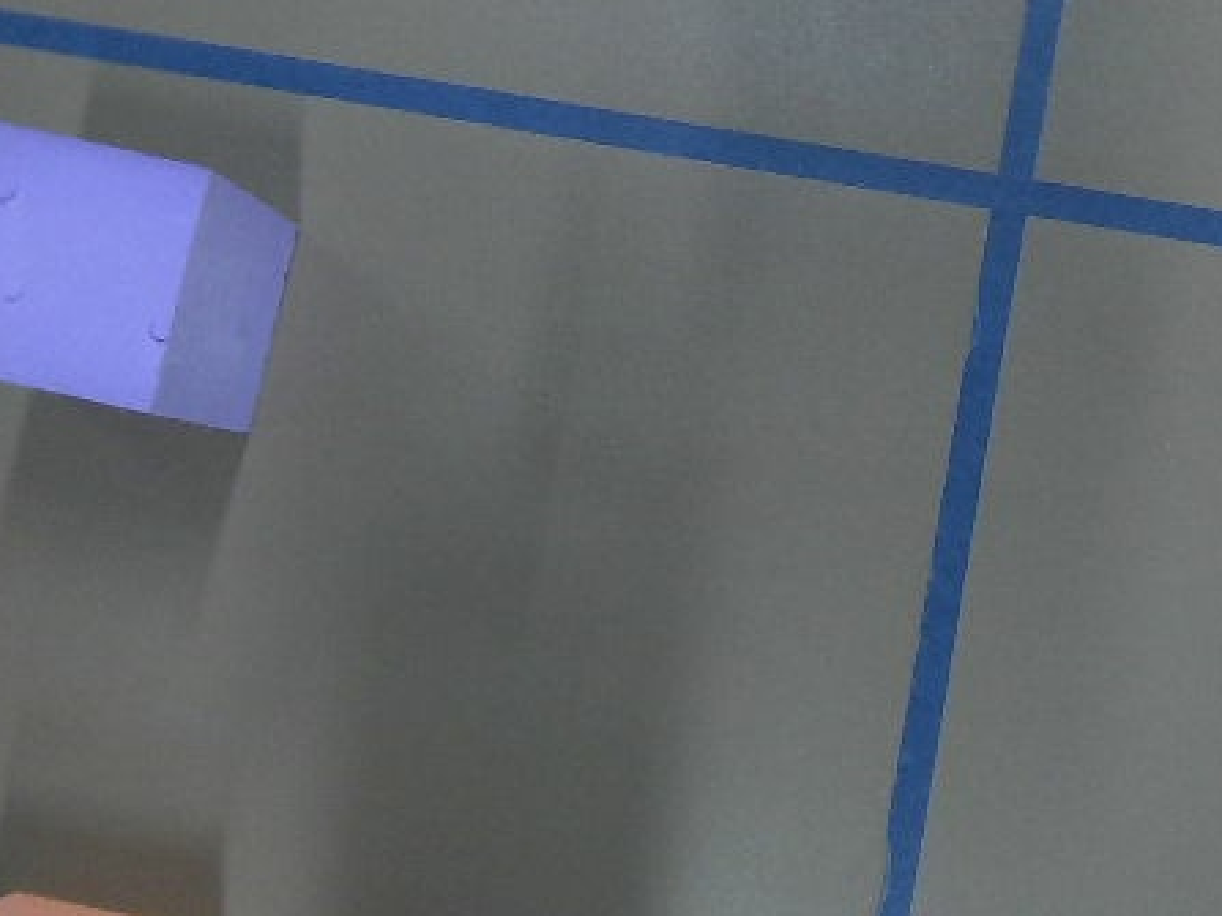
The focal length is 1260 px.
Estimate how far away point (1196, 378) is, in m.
0.353
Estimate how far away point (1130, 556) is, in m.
0.350
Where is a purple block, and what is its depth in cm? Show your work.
Location: (105, 274)
Edge pixels: (79, 395), (134, 155)
Span in pixels = √((134 − 79)² + (395 − 155)²) = 246 px
Physical span ≈ 5.9 cm
Depth = focal length × physical span / span in pixels = 1260 × 5.9 / 246 = 30.2 cm
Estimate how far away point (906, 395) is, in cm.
35.4
